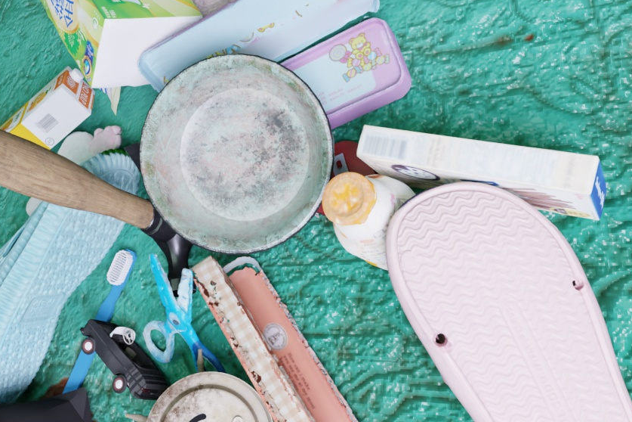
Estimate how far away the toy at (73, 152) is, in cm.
69.6
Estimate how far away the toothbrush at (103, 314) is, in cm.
63.6
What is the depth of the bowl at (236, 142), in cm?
56.0
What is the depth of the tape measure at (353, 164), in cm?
55.8
